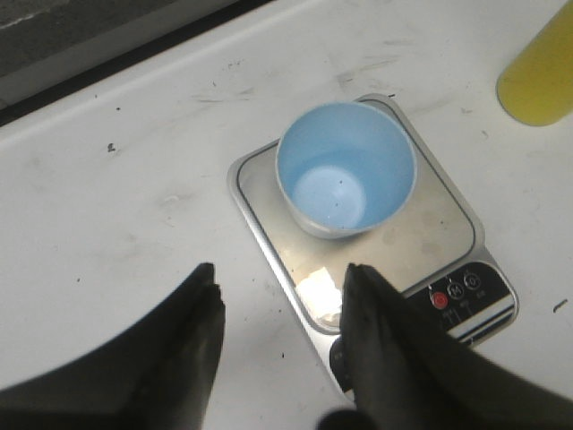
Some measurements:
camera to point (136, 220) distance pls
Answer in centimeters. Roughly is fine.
35 centimeters
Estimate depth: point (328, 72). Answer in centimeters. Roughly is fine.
39 centimeters
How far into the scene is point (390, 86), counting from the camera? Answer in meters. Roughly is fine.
0.39 meters
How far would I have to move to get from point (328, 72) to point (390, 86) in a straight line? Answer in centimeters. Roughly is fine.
6 centimeters
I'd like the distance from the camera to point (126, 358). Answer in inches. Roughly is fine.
3 inches
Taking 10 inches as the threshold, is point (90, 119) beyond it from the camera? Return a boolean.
true
